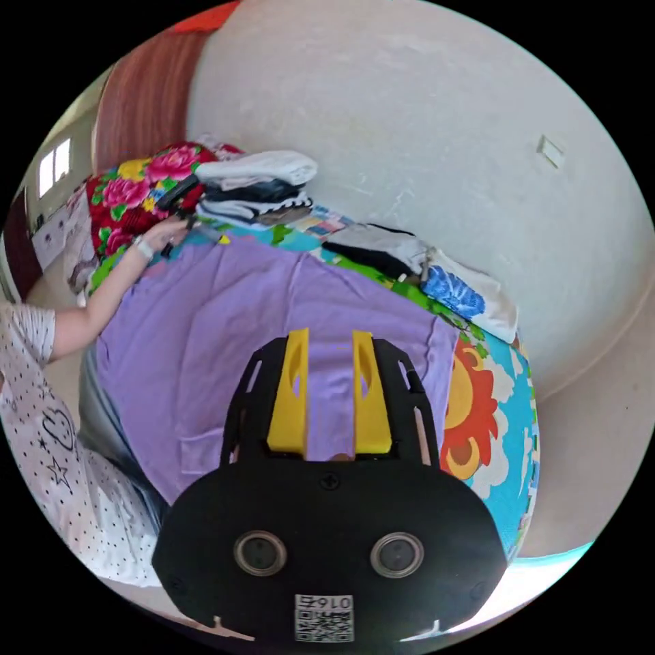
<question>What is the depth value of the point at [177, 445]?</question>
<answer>The point at [177, 445] sits about 205mm away.</answer>
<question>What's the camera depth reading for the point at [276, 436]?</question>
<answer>Roughly 61mm from the viewpoint.</answer>
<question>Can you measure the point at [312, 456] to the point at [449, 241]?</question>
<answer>They're about 927mm apart.</answer>
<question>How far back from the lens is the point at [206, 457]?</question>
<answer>It's about 202mm away.</answer>
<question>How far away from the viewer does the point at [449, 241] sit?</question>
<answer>703mm.</answer>
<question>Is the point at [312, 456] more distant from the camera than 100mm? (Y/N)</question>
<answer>Y</answer>
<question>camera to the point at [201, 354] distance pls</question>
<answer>293mm, roughly.</answer>
